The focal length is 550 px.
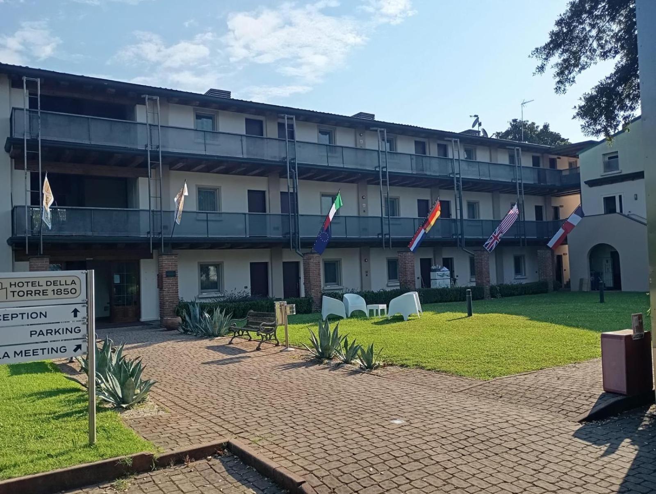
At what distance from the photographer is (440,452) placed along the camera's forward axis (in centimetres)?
551

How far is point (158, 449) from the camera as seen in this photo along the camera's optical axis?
228 inches

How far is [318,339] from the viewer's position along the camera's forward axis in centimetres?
1276

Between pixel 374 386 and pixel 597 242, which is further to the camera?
pixel 597 242

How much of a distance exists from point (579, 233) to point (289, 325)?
23.2 m

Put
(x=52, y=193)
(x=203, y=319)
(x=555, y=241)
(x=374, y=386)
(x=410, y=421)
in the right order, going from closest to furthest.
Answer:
(x=410, y=421) < (x=374, y=386) < (x=203, y=319) < (x=52, y=193) < (x=555, y=241)

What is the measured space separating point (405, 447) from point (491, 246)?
76.1 ft

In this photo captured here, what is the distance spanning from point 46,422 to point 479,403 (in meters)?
5.58

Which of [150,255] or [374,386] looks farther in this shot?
[150,255]

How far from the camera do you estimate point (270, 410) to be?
741 centimetres

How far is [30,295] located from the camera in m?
5.76

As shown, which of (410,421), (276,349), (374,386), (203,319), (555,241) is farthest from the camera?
(555,241)

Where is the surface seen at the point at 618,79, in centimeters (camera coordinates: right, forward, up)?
(760, 1435, 438)

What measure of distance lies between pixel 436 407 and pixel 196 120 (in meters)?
20.0

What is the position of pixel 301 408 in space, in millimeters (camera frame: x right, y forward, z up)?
(-364, 7445, -2195)

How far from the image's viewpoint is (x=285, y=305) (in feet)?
43.6

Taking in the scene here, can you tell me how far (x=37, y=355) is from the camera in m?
5.78

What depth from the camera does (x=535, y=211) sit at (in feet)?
124

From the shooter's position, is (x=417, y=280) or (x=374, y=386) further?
(x=417, y=280)

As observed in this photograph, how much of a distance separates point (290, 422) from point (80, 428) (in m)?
2.49

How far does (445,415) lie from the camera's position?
269 inches

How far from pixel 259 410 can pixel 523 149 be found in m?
33.7

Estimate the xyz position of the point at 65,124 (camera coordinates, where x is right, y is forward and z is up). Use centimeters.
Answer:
(-937, 1958, 435)
